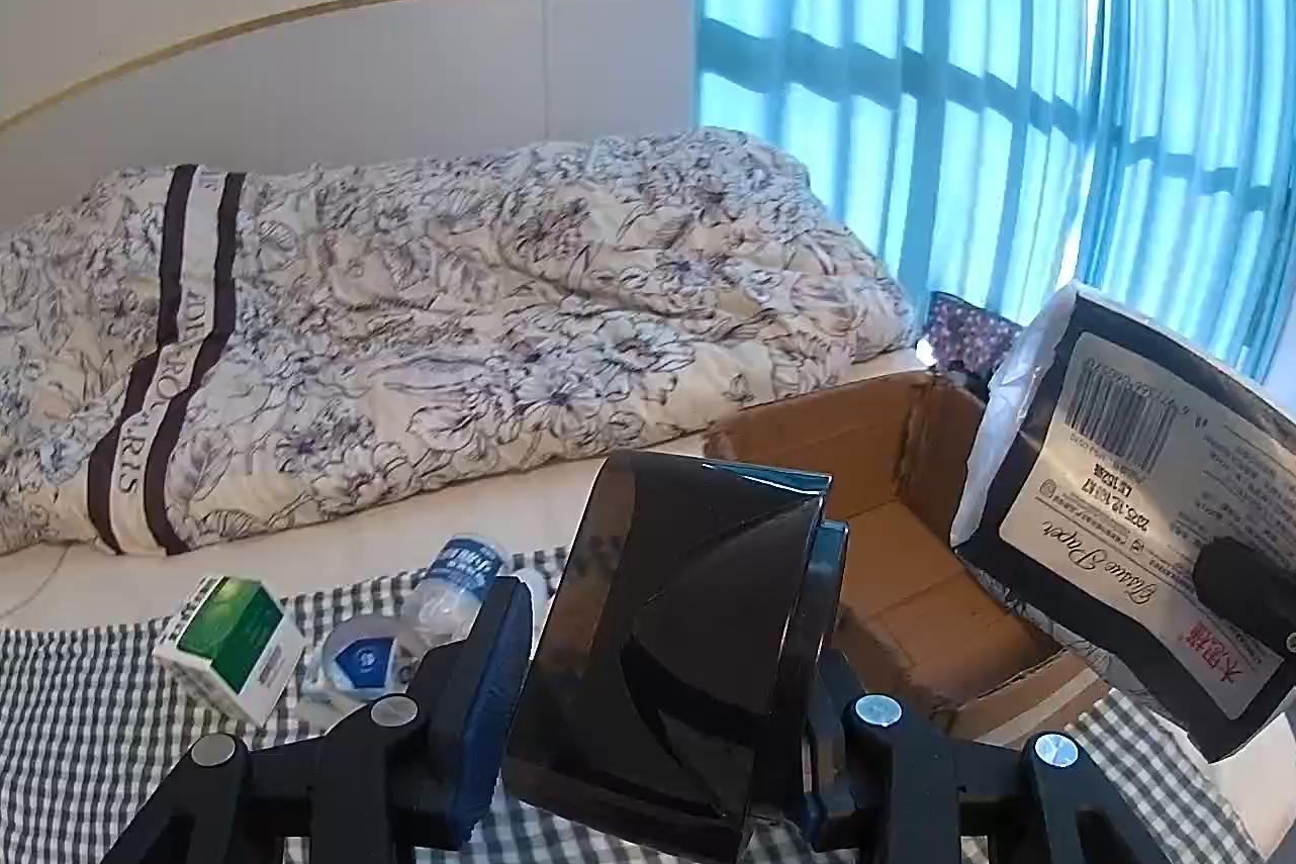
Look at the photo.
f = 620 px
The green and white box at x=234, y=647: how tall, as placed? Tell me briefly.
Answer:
Its top is 7.7 centimetres up.
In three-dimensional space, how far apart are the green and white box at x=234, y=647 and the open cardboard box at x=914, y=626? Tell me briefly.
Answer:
Looks like 50.5 centimetres.
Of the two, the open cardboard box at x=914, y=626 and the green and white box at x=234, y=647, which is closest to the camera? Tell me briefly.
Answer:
The green and white box is nearer the lens.
